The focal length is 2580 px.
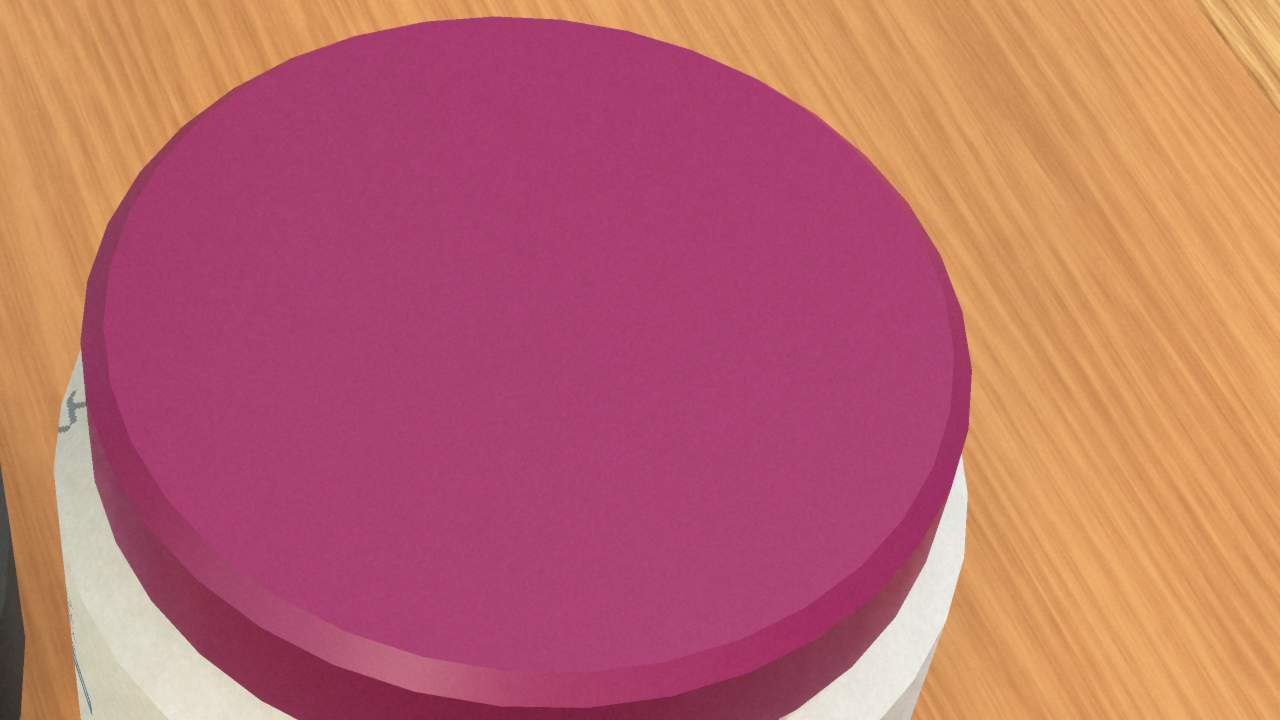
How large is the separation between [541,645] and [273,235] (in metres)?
0.048

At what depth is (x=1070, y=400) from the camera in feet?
1.342

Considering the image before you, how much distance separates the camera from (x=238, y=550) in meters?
0.206

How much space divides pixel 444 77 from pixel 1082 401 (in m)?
0.192

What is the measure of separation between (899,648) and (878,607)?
1.3 cm

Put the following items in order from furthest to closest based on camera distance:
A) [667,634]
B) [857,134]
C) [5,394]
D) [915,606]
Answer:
1. [857,134]
2. [5,394]
3. [915,606]
4. [667,634]

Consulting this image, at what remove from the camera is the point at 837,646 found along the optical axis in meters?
0.214

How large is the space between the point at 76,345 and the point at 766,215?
18.7 cm

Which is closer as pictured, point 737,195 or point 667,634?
point 667,634

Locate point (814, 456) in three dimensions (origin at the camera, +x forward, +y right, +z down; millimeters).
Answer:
(218, 15, 8)

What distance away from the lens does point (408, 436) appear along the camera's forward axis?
21.5 centimetres

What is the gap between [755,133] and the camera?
24.1 centimetres

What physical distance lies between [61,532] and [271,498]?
29mm

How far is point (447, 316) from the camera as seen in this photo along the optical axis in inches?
8.79

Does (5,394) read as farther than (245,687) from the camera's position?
Yes

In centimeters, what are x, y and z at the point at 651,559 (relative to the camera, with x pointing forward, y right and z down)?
(21.0, 0.1, 1.6)

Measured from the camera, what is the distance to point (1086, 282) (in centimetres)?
42.5

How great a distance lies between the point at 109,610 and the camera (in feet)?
0.731

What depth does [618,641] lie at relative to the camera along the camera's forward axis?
20.4cm

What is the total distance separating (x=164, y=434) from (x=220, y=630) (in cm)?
1.7

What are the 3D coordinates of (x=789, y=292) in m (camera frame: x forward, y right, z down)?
(0.229, 0.013, -0.006)

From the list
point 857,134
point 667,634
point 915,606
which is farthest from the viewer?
point 857,134
